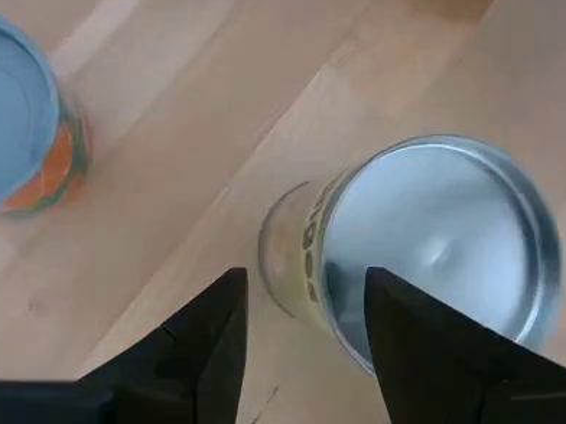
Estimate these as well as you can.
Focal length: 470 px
[request] If you measured from the camera, would the surface at (494, 179) or the surface at (340, 416) be closer?
[reply] surface at (494, 179)
[request] Tell me the distance from the viewpoint to the surface at (266, 68). Use centimeters.
[reply] 21.2
[request] Taking the surface at (12, 156) as the closer one, how much farther is the surface at (46, 205)? Use centimeters.
[reply] 3.4
